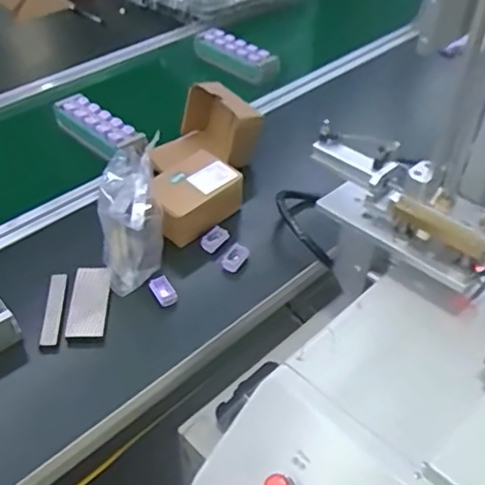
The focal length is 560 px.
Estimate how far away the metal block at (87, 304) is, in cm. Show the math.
Edges: (93, 267), (83, 339)
Actual size ≈ 8.6 cm
Apparent size = sqrt((93 - 83)^2 + (339 - 267)^2) = 73 px
Depth = focal length * actual size / apparent size = 560 * 8.6 / 73 = 66.0 cm
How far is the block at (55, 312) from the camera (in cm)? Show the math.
Edges: (60, 274), (47, 349)
Actual size ≈ 8.9 cm
Apparent size = sqrt((60 - 47)^2 + (349 - 274)^2) = 76 px
Depth = focal length * actual size / apparent size = 560 * 8.9 / 76 = 65.6 cm
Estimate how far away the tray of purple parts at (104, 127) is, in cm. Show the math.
Edges: (54, 105), (145, 138)
Actual size ≈ 16.2 cm
Apparent size = sqrt((145 - 54)^2 + (138 - 105)^2) = 97 px
Depth = focal length * actual size / apparent size = 560 * 16.2 / 97 = 93.5 cm
